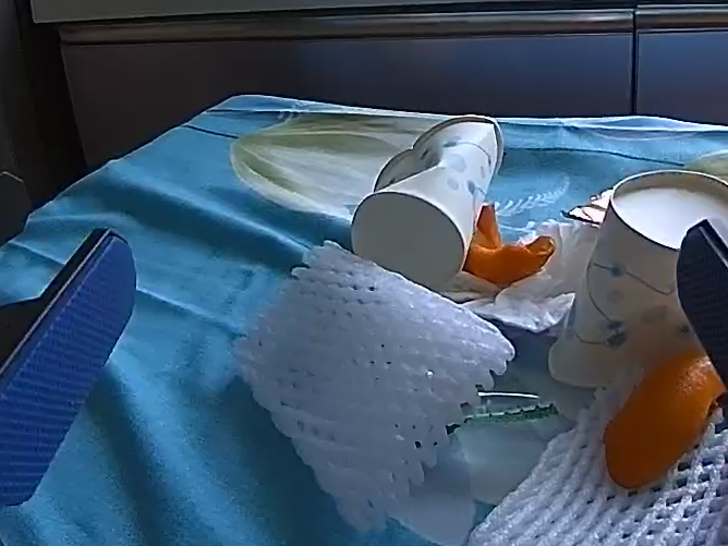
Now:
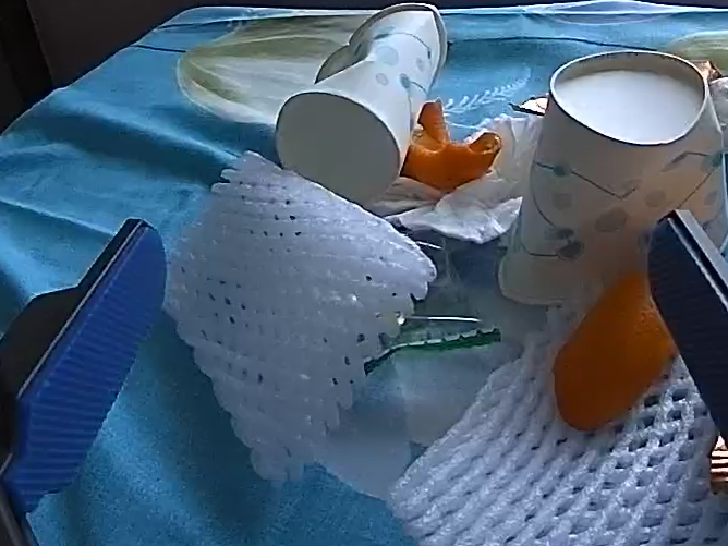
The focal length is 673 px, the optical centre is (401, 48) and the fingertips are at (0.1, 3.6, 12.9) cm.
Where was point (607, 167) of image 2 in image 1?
[655, 269]
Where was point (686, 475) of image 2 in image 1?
[716, 524]
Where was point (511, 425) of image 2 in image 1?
[570, 482]
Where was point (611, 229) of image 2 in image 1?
[654, 321]
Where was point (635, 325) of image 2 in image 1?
[676, 398]
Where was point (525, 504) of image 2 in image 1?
[585, 545]
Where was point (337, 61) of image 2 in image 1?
[402, 163]
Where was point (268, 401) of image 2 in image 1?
[353, 460]
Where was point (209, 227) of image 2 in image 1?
[288, 306]
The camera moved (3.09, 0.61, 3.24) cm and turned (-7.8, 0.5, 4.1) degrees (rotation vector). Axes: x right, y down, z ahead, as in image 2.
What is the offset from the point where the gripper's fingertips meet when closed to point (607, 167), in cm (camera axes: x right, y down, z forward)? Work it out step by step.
Same point in image 1: (655, 269)
Lens distortion: too large to triangulate
Depth by eye: about 19.0 cm
Right of the camera: about 6.1 cm
Down from the camera: about 3.5 cm
Offset = (right, down, depth) - fingertips = (6.1, 3.5, 19.0) - (0.1, 3.6, 12.9) = (6.0, -0.1, 6.1) cm
Between the fingers? no
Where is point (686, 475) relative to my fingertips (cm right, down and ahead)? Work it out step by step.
Same point in image 1: (716, 524)
Lens distortion: too large to triangulate
Depth by eye: about 13.6 cm
Right of the camera: about 7.4 cm
Down from the camera: about 11.0 cm
Offset = (right, down, depth) - fingertips = (7.4, 11.0, 13.6) - (0.1, 3.6, 12.9) = (7.3, 7.4, 0.7) cm
Between the fingers? no
